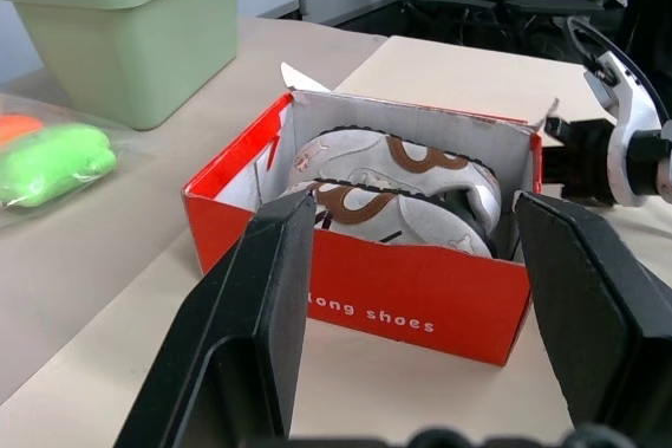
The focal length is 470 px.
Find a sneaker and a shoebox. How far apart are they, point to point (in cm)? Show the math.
Sneaker: at (356, 156), depth: about 32.1 cm
Shoebox: at (455, 302), depth: about 24.1 cm
Difference across the image: about 9.7 cm
Depth difference = 32.1 - 24.1 = 8.0 cm
Total distance = sqrt(difference across the image^2 + depth difference^2) = sqrt(9.7^2 + 8.0^2) = 12.6 cm
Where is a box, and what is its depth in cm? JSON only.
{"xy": [130, 52], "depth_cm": 42.3}
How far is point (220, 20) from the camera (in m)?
0.57
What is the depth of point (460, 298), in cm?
23.9
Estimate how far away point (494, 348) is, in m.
0.25
